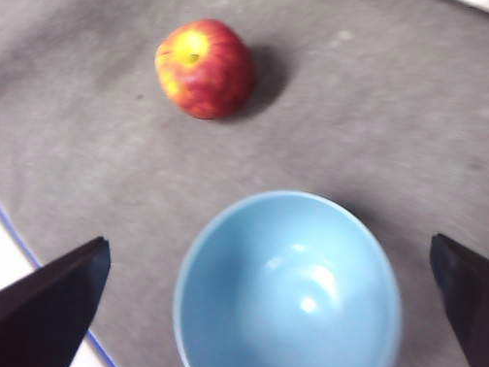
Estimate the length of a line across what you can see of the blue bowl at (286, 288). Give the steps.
Actual span: about 12.3 cm
Edges: (177, 284), (396, 284)
Span in the image = 396 - 177 = 219 px
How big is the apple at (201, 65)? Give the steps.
Actual span: about 7.4 cm
Edges: (174, 32), (237, 108)
Span in the image = sqrt((237 - 174)^2 + (108 - 32)^2) = 99 px
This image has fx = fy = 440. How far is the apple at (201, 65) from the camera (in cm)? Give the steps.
Distance = focal length * actual span / span in the image = 440 * 7.4 / 99 = 32.9 cm
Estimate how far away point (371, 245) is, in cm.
23.6
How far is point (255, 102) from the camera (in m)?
0.362
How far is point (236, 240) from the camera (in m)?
0.279
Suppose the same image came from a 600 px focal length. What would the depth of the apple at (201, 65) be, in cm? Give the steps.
Distance = focal length * actual span / span in the image = 600 * 7.4 / 99 = 44.8 cm
